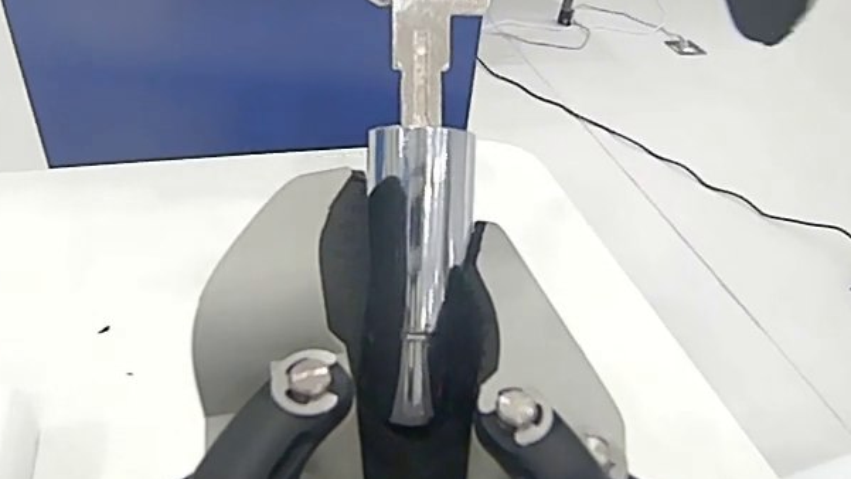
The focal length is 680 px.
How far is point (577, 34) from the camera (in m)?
2.55
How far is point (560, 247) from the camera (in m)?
0.52
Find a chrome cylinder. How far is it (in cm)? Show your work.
Location: (432, 160)
Endpoints: (414, 424), (422, 127)
Size in the image = √((422 - 414)² + (424 - 127)²) = 297 px
Physical size ≈ 4.9 cm
Distance = focal length · physical size / size in the image = 680 · 4.9 / 297 = 11.2 cm
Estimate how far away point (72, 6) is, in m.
0.55
